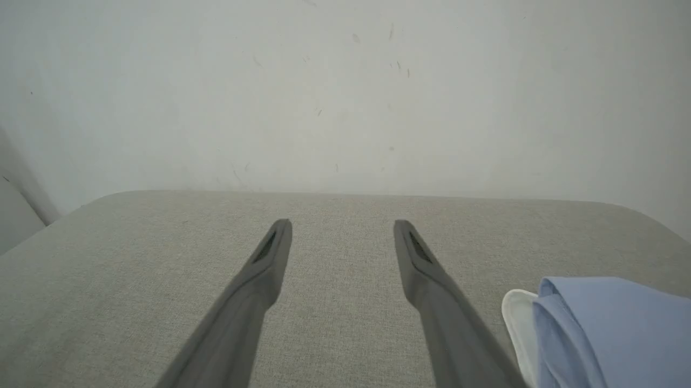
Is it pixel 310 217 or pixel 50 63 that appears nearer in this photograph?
pixel 310 217

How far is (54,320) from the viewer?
267 mm

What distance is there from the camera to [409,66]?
19.60 inches

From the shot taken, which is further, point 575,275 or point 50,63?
point 50,63

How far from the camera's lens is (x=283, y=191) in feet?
2.313

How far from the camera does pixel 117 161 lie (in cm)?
73.5

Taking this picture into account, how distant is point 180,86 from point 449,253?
2.106ft

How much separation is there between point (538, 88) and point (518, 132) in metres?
0.090

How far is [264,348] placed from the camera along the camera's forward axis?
234mm

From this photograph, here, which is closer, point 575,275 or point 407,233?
point 407,233

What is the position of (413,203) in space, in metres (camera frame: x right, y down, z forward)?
(0.116, 0.018, 0.444)

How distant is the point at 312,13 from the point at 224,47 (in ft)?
0.632

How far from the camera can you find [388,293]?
274mm

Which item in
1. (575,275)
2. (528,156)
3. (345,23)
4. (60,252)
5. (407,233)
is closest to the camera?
(407,233)

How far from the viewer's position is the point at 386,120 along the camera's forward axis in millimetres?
562

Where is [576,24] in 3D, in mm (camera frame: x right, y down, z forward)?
(390, -284, 423)

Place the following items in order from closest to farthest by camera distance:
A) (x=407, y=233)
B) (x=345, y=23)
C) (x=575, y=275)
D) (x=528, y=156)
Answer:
(x=407, y=233) < (x=575, y=275) < (x=345, y=23) < (x=528, y=156)

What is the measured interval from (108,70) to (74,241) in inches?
16.88

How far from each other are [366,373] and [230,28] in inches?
23.41

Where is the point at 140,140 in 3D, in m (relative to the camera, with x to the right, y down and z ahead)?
(-0.535, -0.138, 0.684)

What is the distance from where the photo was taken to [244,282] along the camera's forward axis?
0.249 ft

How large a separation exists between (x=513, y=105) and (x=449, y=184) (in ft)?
0.674

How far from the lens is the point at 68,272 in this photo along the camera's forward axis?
0.326 meters
